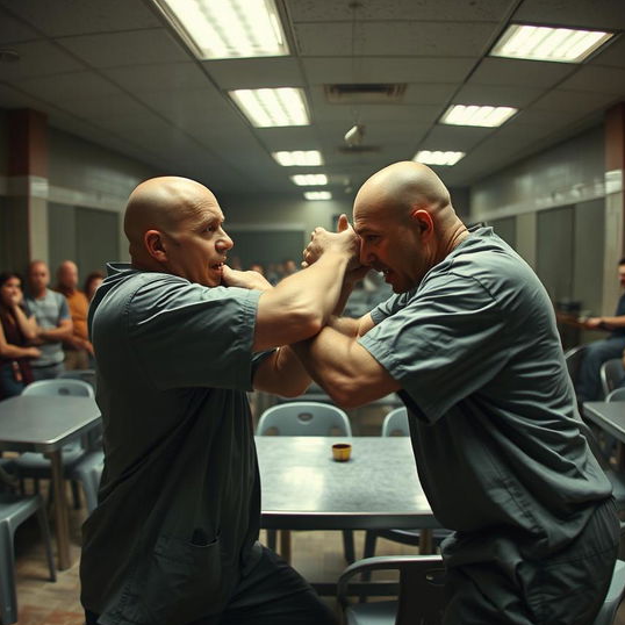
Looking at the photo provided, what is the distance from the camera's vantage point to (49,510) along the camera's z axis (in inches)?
148

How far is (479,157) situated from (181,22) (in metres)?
5.99

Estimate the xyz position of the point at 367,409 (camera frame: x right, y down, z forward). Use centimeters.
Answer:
(56, 98, 582)

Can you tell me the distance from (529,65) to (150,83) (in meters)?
3.16

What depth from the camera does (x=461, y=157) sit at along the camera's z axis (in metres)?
8.74

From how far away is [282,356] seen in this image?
1.49m

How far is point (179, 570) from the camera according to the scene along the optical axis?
4.27 ft

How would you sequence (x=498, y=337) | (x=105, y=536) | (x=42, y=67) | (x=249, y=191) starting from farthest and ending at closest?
1. (x=249, y=191)
2. (x=42, y=67)
3. (x=105, y=536)
4. (x=498, y=337)

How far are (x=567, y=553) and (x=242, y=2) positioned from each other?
138 inches

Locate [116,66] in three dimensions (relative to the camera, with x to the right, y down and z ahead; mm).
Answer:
(-1560, -1958, 4676)

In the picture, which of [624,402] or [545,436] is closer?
[545,436]

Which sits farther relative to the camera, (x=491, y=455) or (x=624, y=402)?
(x=624, y=402)

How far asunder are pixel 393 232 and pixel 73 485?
3.37 metres

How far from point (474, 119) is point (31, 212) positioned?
4831mm

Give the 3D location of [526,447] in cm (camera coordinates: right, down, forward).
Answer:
(44, 28, 118)

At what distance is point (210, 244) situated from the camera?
57.5 inches

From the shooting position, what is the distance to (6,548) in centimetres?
258

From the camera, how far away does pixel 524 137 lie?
741 cm

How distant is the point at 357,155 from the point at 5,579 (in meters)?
7.09

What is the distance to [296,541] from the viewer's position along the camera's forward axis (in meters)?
3.36

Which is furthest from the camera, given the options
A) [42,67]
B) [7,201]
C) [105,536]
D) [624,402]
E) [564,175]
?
[564,175]

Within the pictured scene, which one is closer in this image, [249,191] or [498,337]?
[498,337]

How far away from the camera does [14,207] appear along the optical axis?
238 inches
